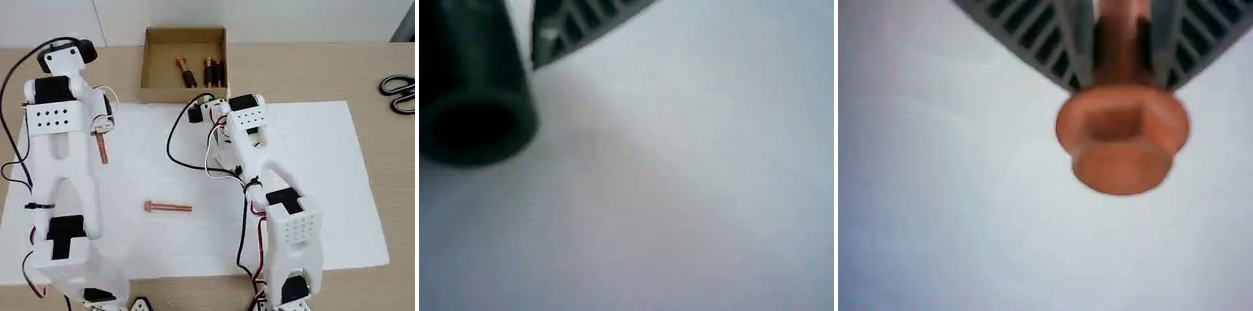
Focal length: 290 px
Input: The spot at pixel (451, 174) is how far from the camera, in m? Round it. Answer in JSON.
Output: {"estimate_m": 0.16}
